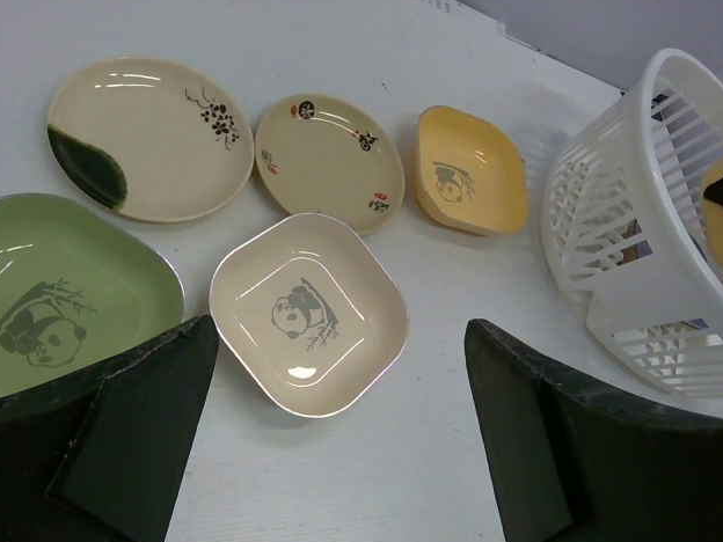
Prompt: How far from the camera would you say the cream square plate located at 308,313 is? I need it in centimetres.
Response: 38.1 cm

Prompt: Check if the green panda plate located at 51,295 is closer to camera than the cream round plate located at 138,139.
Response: yes

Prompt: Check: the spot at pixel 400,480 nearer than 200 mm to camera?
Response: no

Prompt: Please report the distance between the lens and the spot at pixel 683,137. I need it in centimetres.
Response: 58.7 cm

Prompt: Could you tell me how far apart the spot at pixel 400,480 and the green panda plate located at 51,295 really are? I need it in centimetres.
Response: 29.3 cm

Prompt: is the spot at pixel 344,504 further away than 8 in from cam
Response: yes

